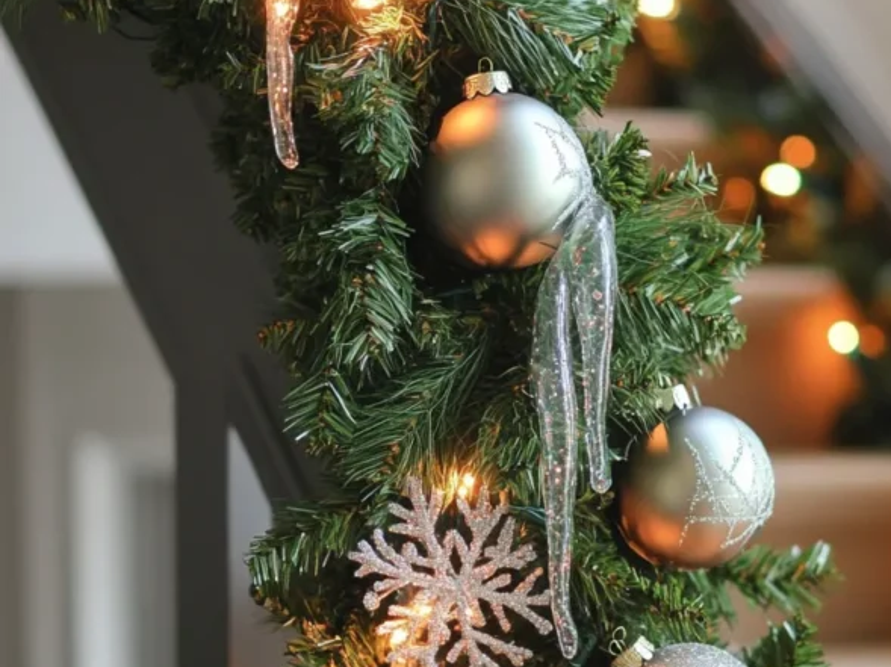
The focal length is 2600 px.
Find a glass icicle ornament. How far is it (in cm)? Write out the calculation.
Position in the image: (555, 383)
Edges: (560, 648), (592, 197)
Apparent size = √((592 − 560)² + (648 − 197)²) = 452 px
Physical size ≈ 18.2 cm
Depth = focal length × physical size ÷ apparent size = 2600 × 18.2 ÷ 452 = 104.7 cm
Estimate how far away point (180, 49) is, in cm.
123.2
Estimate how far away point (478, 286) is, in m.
1.113
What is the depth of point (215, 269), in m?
1.391
